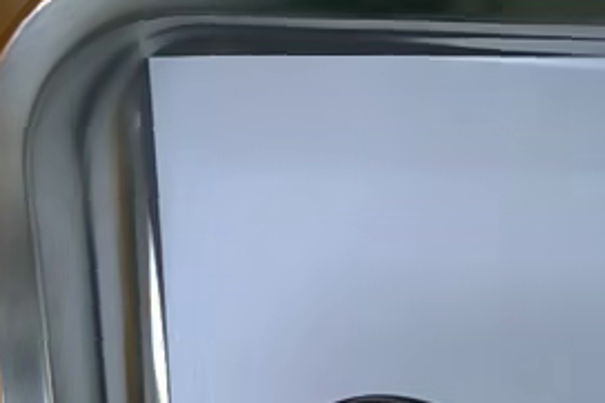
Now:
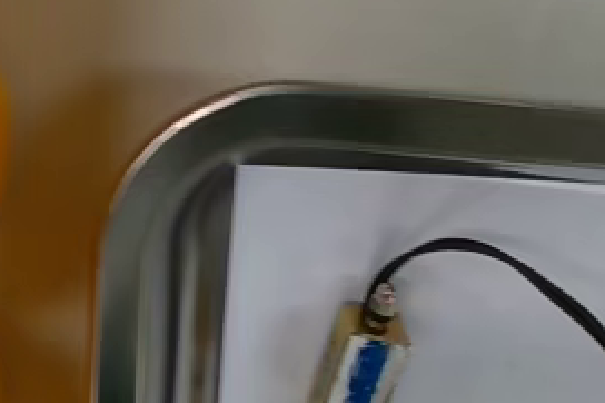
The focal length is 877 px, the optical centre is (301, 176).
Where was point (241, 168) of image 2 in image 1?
[153, 60]
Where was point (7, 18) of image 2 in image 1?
out of view
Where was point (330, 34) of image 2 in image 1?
out of view
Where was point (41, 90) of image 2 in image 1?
out of view
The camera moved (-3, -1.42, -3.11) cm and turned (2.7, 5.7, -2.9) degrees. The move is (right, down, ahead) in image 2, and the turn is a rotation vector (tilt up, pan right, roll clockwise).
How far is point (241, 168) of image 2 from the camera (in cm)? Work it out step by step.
Match in image 1: (153, 60)
Lens distortion: small
With the camera's turn undone = (153, 60) rotated by (-2.7, -5.7, 2.9) degrees = (68, 90)
Shift in x = 68 - 241 = -173 px
Pixels from centre = 68 - 301 = -233 px
Depth = (focal length * move right - pixels from centre * move ahead) / shift = (877 * (-3) - (-233) * (-3.11)) / (-173) = (-2631 - 724.63) / (-173) = -3355.63 / (-173) = 19.4 cm
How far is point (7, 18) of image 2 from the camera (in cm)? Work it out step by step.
Match in image 1: out of view, so can't triangulate
Depth by eye: about 18.7 cm
